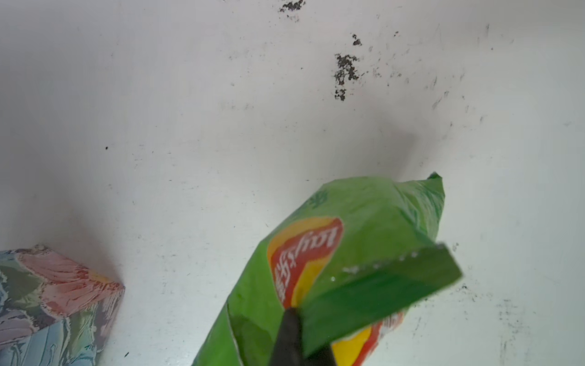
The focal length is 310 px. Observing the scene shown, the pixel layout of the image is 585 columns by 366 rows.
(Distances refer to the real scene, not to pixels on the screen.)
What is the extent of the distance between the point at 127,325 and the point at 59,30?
0.32 meters

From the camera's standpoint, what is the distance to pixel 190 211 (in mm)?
330

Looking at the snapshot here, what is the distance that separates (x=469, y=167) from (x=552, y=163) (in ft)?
0.24

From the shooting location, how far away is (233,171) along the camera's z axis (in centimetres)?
32.5

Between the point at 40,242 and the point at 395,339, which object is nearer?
the point at 395,339

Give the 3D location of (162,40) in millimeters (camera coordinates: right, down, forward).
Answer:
(-148, -152, 341)

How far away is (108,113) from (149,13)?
0.12 metres

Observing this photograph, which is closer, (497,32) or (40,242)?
(497,32)

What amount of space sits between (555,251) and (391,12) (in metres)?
0.26

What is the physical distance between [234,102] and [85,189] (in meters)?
0.19

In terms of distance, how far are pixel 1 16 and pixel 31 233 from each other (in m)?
0.25

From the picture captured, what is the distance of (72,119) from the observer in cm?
35.3

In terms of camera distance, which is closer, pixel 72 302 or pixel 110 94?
pixel 72 302

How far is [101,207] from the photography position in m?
0.34

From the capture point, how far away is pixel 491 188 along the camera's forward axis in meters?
0.29

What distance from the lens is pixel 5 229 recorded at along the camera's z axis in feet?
1.18

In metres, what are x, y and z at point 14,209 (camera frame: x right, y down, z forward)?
(-0.310, 0.026, 0.359)

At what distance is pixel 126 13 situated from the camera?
1.140 ft

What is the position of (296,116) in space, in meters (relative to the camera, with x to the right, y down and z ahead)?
(0.004, -0.066, 0.317)

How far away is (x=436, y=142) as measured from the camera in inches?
11.63

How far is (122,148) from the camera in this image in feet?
1.12
